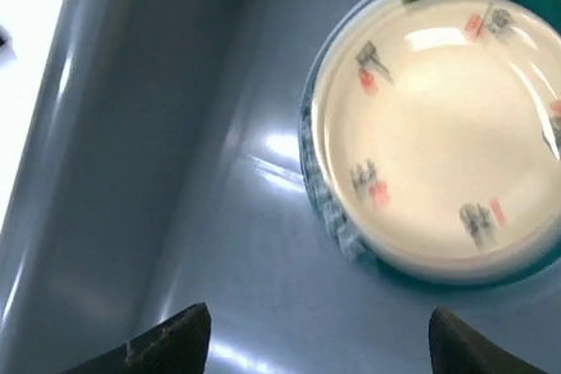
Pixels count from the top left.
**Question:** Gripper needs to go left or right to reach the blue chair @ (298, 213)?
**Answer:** not found

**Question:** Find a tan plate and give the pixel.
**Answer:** (460, 125)

